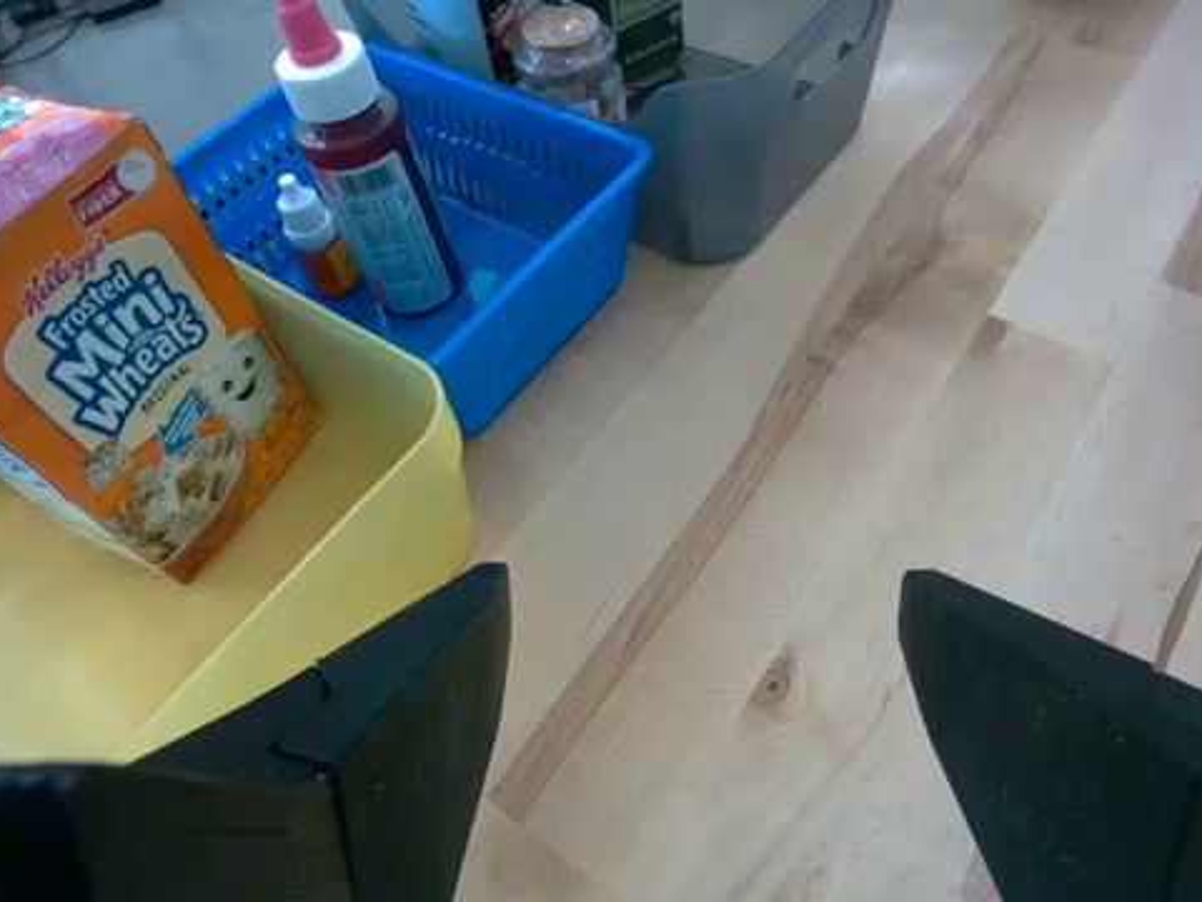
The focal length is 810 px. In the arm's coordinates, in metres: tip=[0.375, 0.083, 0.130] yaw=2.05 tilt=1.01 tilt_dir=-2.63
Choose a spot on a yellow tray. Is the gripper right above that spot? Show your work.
Yellow tray: pixel (71, 655)
Spot straight below the gripper: (699, 825)
Offset right in the image ≈ -0.190 m
Offset up in the image ≈ 0.051 m
Image right, in the arm's axes = (cos(yaw), sin(yaw)) = (cos(2.05), sin(2.05)) = (-0.461, 0.887)
Image up, in the arm's axes = (-sin(yaw), cos(yaw)) = (-0.887, -0.461)
Move = offset right * image right + offset up * image up = -0.190 * (-0.461, 0.887) + 0.051 * (-0.887, -0.461) = (0.042, -0.192) m
Goal = tip + move = (0.375, 0.083) + (0.042, -0.192) = (0.417, -0.109) m
Distance to move = sqrt(0.042^2 + (-0.192)^2) = 0.197 m
Lined up (within 0.02 m)? 0.197 >= 0.02, so no
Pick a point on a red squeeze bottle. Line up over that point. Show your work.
Red squeeze bottle: pixel (351, 134)
Spot straight below the gripper: (699, 825)
Offset right in the image ≈ -0.098 m
Offset up in the image ≈ 0.177 m
Image right, in the arm's axes = (cos(yaw), sin(yaw)) = (cos(2.05), sin(2.05)) = (-0.461, 0.887)
Image up, in the arm's axes = (-sin(yaw), cos(yaw)) = (-0.887, -0.461)
Move = offset right * image right + offset up * image up = -0.098 * (-0.461, 0.887) + 0.177 * (-0.887, -0.461) = (-0.112, -0.169) m
Goal = tip + move = (0.375, 0.083) + (-0.112, -0.169) = (0.263, -0.086) m
Distance to move = sqrt((-0.112)^2 + (-0.169)^2) = 0.203 m
Lined up already (within 0.02 m)? 0.203 >= 0.02, so no
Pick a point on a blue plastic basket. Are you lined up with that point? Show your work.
Blue plastic basket: pixel (534, 171)
Spot straight below the gripper: (699, 825)
Offset right in the image ≈ -0.050 m
Offset up in the image ≈ 0.213 m
Image right, in the arm's axes = (cos(yaw), sin(yaw)) = (cos(2.05), sin(2.05)) = (-0.461, 0.887)
Image up, in the arm's axes = (-sin(yaw), cos(yaw)) = (-0.887, -0.461)
Move = offset right * image right + offset up * image up = -0.050 * (-0.461, 0.887) + 0.213 * (-0.887, -0.461) = (-0.166, -0.143) m
Goal = tip + move = (0.375, 0.083) + (-0.166, -0.143) = (0.209, -0.060) m
Distance to move = sqrt((-0.166)^2 + (-0.143)^2) = 0.219 m
Lined up (within 0.02 m)? 0.219 >= 0.02, so no
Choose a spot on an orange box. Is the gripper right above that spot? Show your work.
Orange box: pixel (43, 316)
Spot straight below the gripper: (699, 825)
Offset right in the image ≈ -0.146 m
Offset up in the image ≈ 0.085 m
Image right, in the arm's axes = (cos(yaw), sin(yaw)) = (cos(2.05), sin(2.05)) = (-0.461, 0.887)
Image up, in the arm's axes = (-sin(yaw), cos(yaw)) = (-0.887, -0.461)
Move = offset right * image right + offset up * image up = -0.146 * (-0.461, 0.887) + 0.085 * (-0.887, -0.461) = (-0.008, -0.169) m
Goal = tip + move = (0.375, 0.083) + (-0.008, -0.169) = (0.367, -0.086) m
Distance to move = sqrt((-0.008)^2 + (-0.169)^2) = 0.169 m
Lined up (within 0.02 m)? 0.169 >= 0.02, so no
